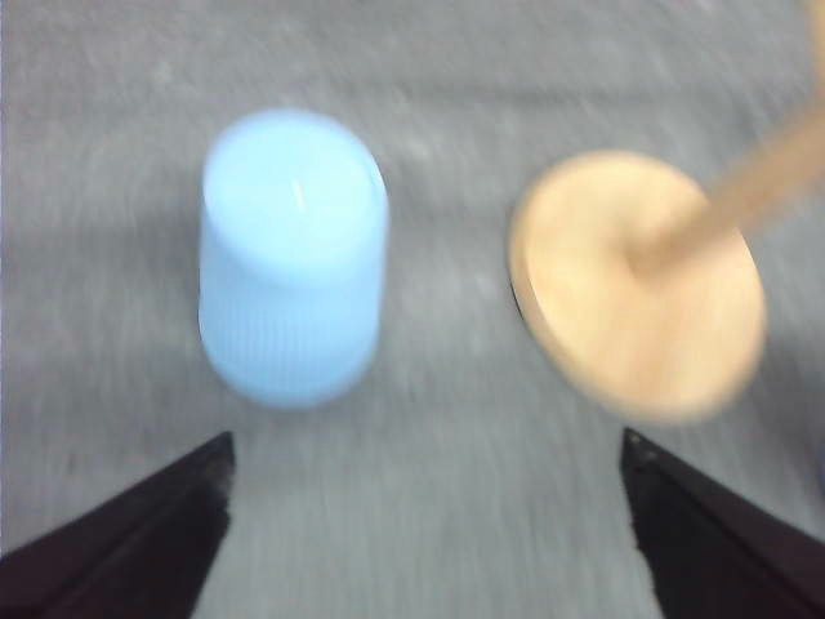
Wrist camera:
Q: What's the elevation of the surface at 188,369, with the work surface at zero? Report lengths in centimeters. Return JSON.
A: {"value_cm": 0}
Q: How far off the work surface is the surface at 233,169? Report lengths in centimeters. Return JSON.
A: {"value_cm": 11}
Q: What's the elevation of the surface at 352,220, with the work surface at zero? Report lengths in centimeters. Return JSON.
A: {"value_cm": 11}
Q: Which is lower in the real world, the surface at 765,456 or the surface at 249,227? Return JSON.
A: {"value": "surface at 765,456"}
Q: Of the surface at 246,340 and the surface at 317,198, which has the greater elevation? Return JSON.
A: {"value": "surface at 317,198"}
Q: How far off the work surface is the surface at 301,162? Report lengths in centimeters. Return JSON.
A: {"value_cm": 11}
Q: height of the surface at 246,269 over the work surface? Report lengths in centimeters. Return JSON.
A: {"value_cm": 10}
